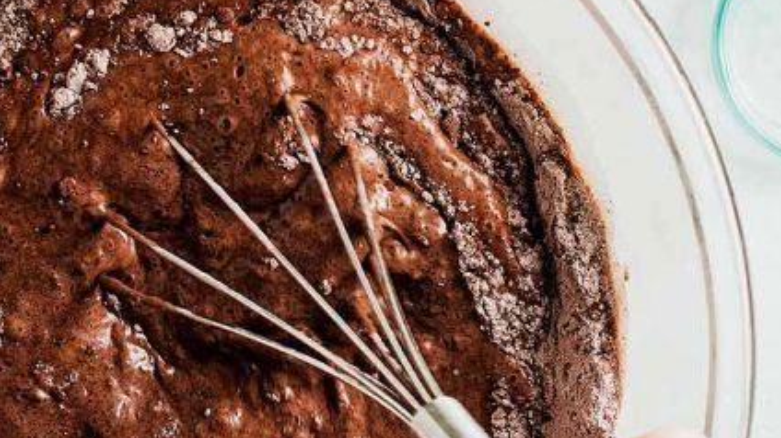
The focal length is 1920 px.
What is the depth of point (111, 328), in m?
0.522
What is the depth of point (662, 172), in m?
0.511
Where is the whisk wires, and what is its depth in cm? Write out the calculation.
Pixel: (389, 332)
Endpoints: (157, 126), (437, 391)
Span in the image = √((437 − 157)² + (391 − 126)²) = 386 px
Real span ≈ 10.2 cm
Distance from the camera = focal length × real span ÷ span in the image = 1920 × 10.2 ÷ 386 = 50.7 cm
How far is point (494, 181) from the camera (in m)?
0.530
